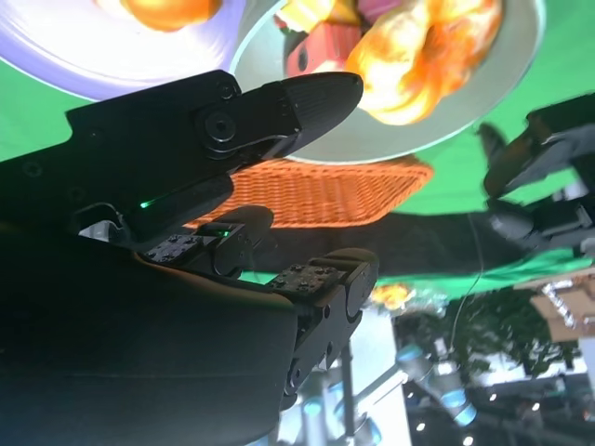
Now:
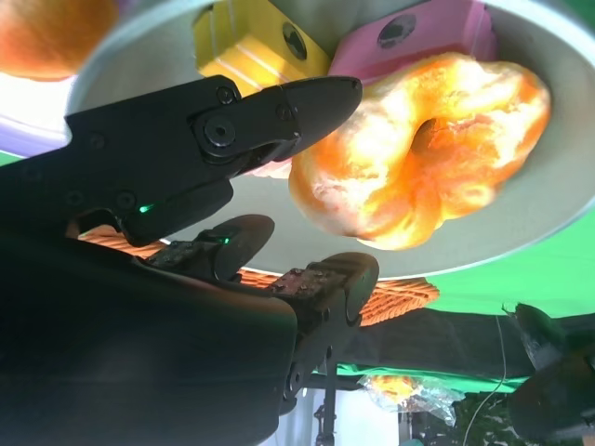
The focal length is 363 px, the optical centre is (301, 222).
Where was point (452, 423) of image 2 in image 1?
[442, 314]
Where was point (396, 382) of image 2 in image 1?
[393, 289]
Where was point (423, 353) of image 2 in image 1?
[413, 260]
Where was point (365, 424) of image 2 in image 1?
[366, 342]
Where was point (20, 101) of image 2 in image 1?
[112, 56]
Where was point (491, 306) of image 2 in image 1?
[467, 202]
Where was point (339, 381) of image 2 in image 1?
hidden
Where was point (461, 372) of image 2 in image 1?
[446, 271]
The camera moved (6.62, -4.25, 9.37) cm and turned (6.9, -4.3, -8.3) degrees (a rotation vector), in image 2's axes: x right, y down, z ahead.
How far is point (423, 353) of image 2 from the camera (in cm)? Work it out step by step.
Same point in image 1: (413, 260)
Lens distortion: small
Without the rotation = (413, 260) rotated by (-6.9, 4.3, 8.3) degrees = (436, 325)
Parallax in y = 325 − 353 = -28 px
Pixels from centre = 325 − 222 = 103 px
Depth = (focal length × move down − pixels from centre × move ahead) / parallax = (363 × (-4.25) − 103 × 9.37) / (-28) = (-1542.75 − 965.11) / (-28) = -2507.86 / (-28) = 89.6 cm
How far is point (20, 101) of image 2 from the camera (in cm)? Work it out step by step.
Same point in image 1: (112, 56)
Lens distortion: small
Without the rotation = (112, 56) rotated by (-6.9, 4.3, 8.3) degrees = (174, 89)
Parallax in x = 174 − 20 = 154 px
Pixels from centre = 174 − 301 = -127 px
Depth = (focal length × move right − pixels from centre × move ahead) / parallax = (363 × 6.62 − (-127) × 9.37) / 154 = (2403.06 − (-1189.99)) / 154 = 3593.05 / 154 = 23.3 cm
